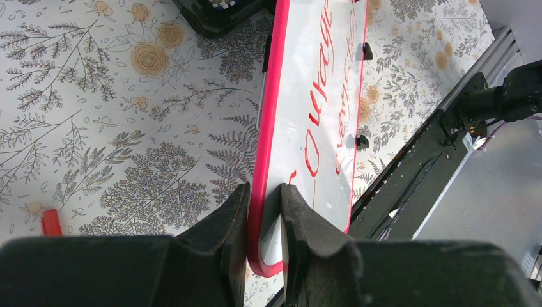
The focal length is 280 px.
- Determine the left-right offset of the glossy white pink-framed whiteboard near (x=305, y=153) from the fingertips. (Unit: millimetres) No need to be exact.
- right 24mm
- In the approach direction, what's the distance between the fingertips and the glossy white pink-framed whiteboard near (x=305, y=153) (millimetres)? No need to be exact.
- approx. 37mm
